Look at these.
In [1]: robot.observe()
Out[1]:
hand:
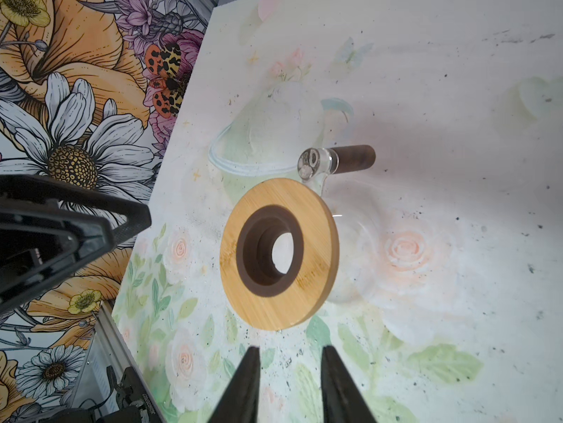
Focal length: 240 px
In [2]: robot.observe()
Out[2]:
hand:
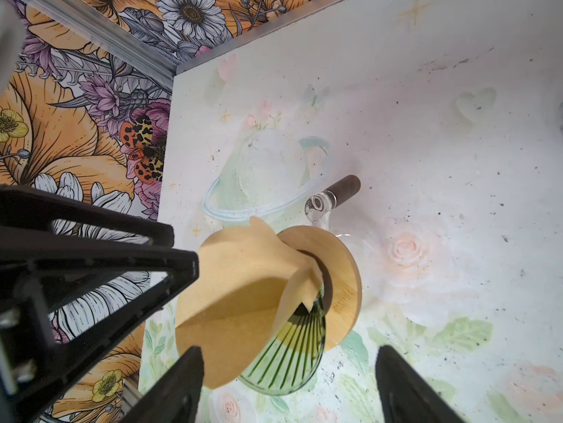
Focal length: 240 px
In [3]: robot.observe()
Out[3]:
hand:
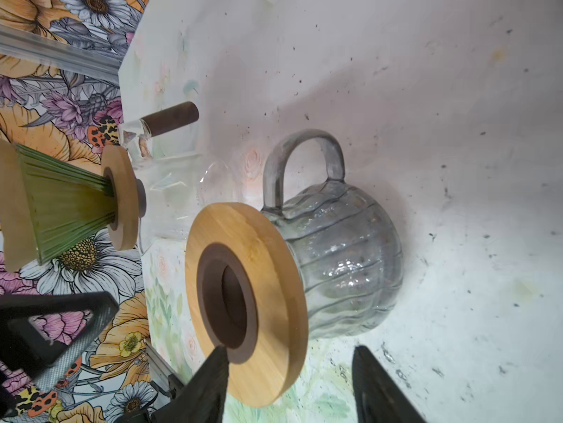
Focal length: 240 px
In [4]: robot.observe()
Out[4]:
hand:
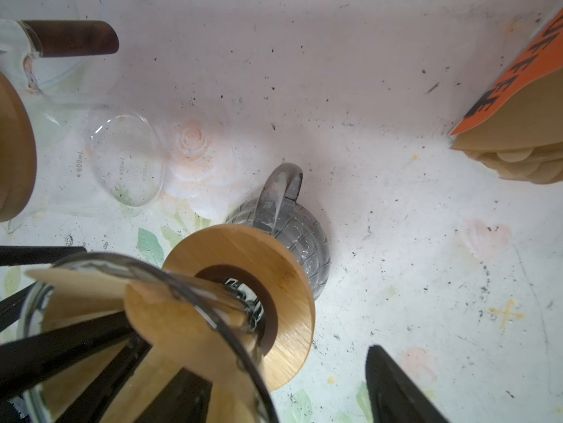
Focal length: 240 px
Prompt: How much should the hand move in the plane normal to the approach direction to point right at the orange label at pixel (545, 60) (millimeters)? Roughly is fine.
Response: 149 mm to the right and 105 mm up

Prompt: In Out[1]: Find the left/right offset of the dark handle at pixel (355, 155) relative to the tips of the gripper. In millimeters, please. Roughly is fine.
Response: 60 mm to the right

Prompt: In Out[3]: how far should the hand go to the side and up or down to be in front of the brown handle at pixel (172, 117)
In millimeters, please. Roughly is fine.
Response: 128 mm to the left and 68 mm up

